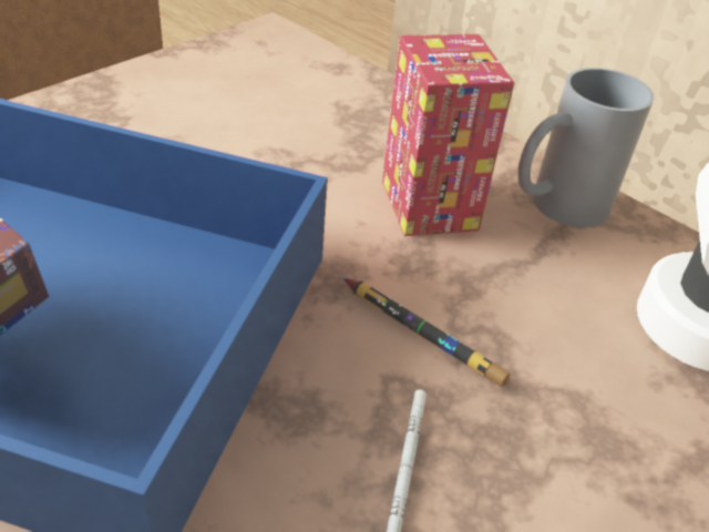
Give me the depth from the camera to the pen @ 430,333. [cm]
51.1 centimeters

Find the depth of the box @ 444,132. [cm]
54.0 centimeters

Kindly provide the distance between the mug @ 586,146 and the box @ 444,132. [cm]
11.9 centimeters

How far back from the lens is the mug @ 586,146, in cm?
57.9 centimeters

